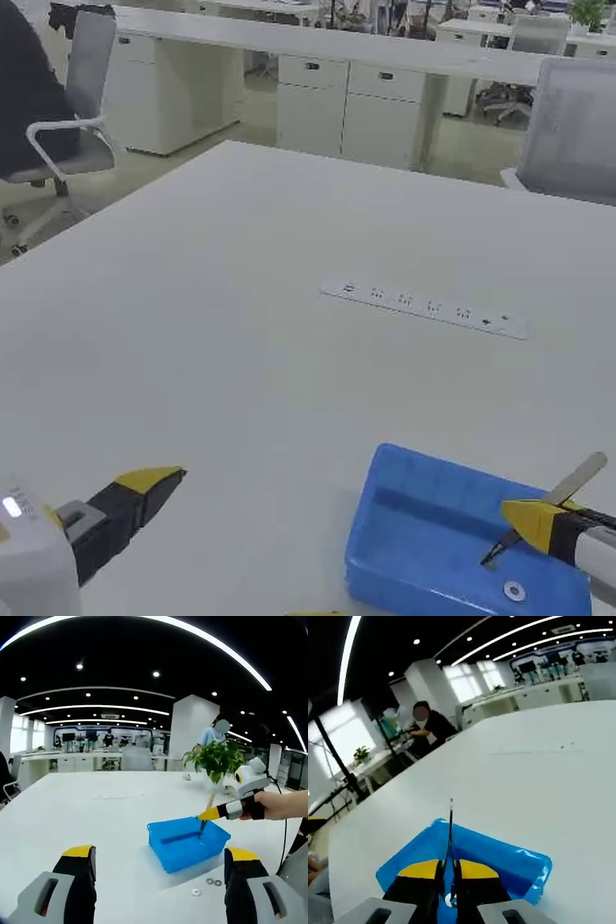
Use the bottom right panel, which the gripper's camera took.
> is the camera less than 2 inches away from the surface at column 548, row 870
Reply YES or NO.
NO
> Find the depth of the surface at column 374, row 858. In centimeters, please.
Depth: 26.9 centimeters.
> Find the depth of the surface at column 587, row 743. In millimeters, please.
325 millimeters, roughly.
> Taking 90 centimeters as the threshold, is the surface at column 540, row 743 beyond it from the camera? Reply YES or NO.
NO
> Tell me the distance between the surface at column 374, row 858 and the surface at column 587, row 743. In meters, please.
Straight line: 0.551 meters.
